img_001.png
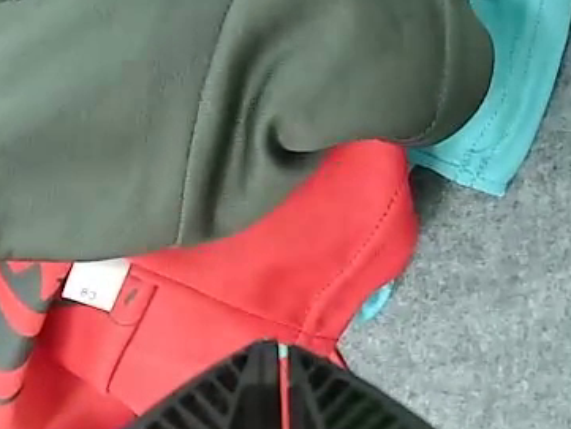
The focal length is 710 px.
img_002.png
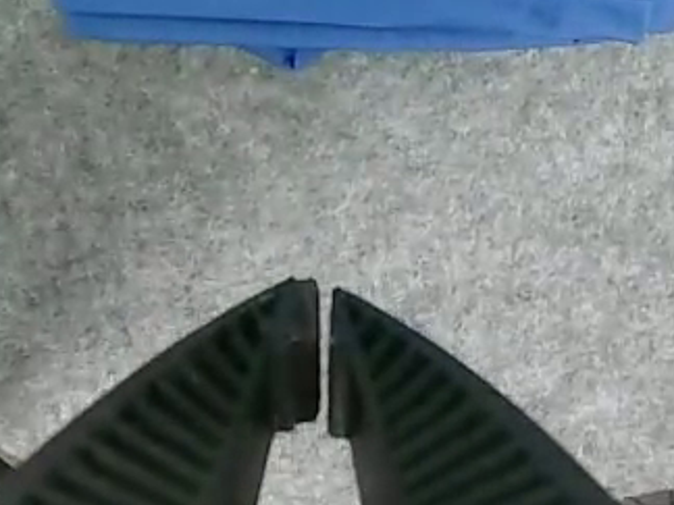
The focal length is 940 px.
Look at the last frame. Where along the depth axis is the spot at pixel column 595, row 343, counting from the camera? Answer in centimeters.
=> 27.9 cm
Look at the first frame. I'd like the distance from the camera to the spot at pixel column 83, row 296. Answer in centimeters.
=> 20.6 cm
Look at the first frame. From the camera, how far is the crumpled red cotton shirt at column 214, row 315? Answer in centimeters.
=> 22.3 cm
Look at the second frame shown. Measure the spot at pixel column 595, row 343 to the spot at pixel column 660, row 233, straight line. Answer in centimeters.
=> 3.8 cm
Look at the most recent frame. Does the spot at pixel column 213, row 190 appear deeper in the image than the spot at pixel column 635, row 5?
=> yes
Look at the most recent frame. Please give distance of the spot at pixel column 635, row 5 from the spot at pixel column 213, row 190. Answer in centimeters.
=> 11.6 cm
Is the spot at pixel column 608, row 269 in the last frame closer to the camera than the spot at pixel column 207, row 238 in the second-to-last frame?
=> no
